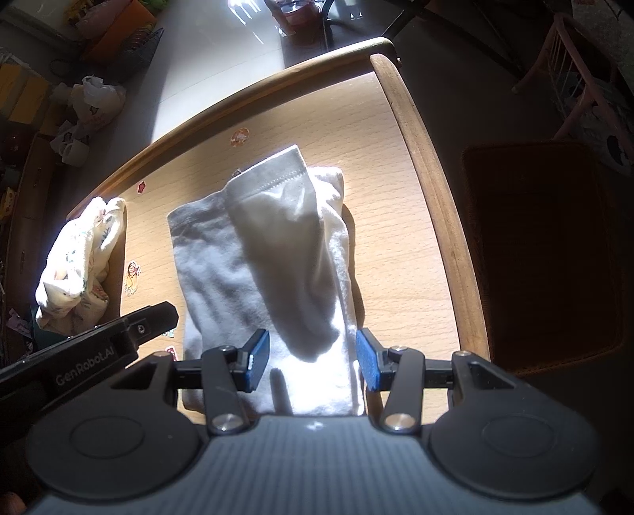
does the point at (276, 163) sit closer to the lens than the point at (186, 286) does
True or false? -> True.
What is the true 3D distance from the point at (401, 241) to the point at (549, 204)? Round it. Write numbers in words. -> Forty-one centimetres.
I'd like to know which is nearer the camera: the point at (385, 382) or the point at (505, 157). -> The point at (385, 382).
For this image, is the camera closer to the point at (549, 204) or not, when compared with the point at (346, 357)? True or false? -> False.
